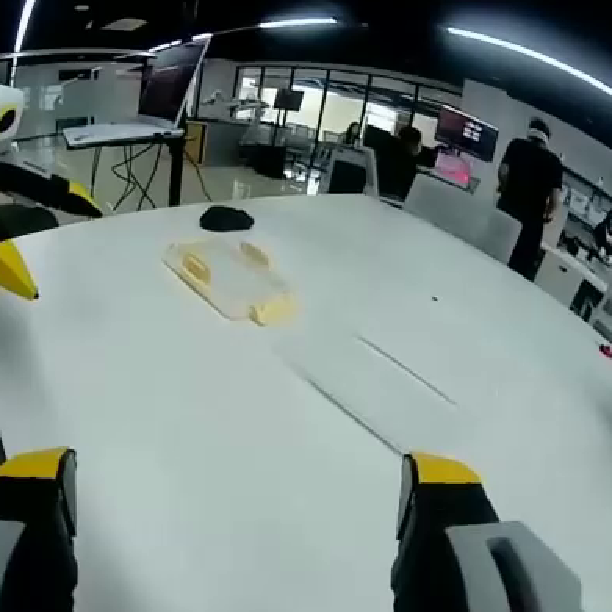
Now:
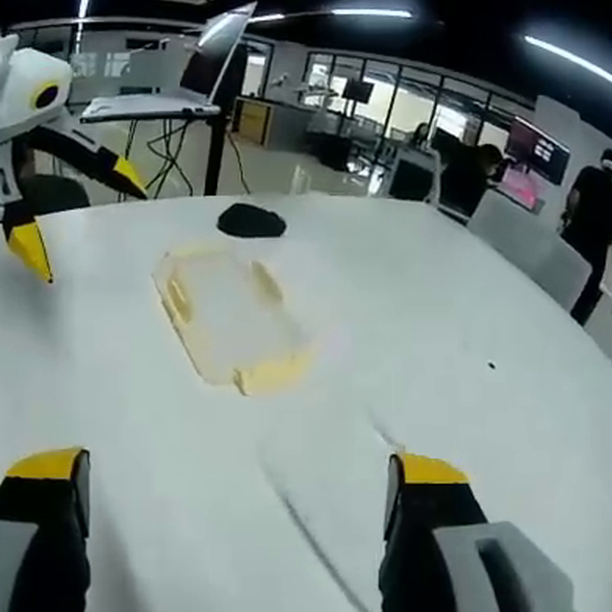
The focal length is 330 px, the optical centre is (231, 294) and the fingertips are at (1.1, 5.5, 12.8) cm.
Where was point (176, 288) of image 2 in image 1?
[194, 262]
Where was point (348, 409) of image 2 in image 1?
[337, 329]
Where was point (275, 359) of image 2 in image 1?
[275, 301]
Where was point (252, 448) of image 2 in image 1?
[277, 354]
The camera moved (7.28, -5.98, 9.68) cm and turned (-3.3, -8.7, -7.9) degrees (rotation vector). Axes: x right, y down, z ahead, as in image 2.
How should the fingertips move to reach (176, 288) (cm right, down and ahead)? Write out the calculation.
In image 1: (194, 262)
Lens distortion: small
Without the rotation = (194, 262) rotated by (3.3, 8.7, 7.9) degrees = (250, 242)
Parallax in x = 250 - 176 = 74 px
Pixels from centre = 250 - 231 = 19 px
Depth = (focal length * move right - pixels from centre * move ahead) / parallax = (330 * 7.28 - 19 * 9.68) / 74 = (2402.4 - 183.92) / 74 = 2218.48 / 74 = 30.0 cm
Right of the camera = (x - centre x) * depth / focal length = (176 - 231) * 30.0 / 330 = -5.0 cm
Down from the camera = (y - centre y) * depth / focal length = (288 - 294) * 30.0 / 330 = -0.5 cm
From the fingertips = (right, down, depth) - fingertips = (-5.0, -0.5, 30.0) - (1.1, 5.5, 12.8) = (-6.1, -6.0, 17.2) cm
Between the fingers? no
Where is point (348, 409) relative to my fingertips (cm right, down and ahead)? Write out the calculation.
In image 1: (337, 329)
Lens distortion: too large to triangulate
Estimated depth ~ 25.6 cm
Right of the camera ~ 9.9 cm
Down from the camera ~ 9.7 cm
From the fingertips = (right, down, depth) - fingertips = (9.9, 9.7, 25.6) - (1.1, 5.5, 12.8) = (8.8, 4.2, 12.8) cm
Between the fingers? no
